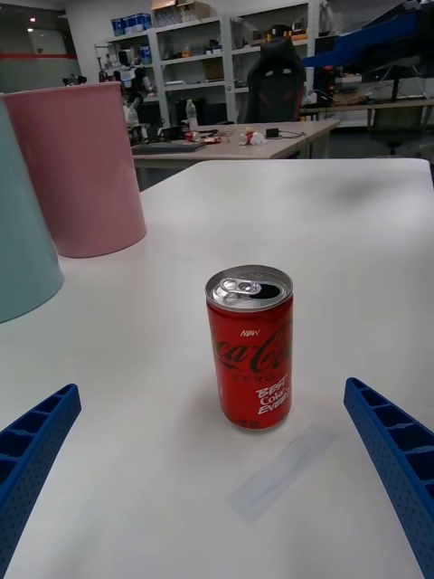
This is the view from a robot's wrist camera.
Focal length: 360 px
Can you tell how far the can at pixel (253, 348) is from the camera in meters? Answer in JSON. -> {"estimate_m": 0.21}
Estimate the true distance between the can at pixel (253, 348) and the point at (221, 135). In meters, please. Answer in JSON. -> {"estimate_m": 2.21}
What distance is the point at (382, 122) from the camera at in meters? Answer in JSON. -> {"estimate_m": 3.51}
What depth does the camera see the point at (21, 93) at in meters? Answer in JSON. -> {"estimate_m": 0.41}
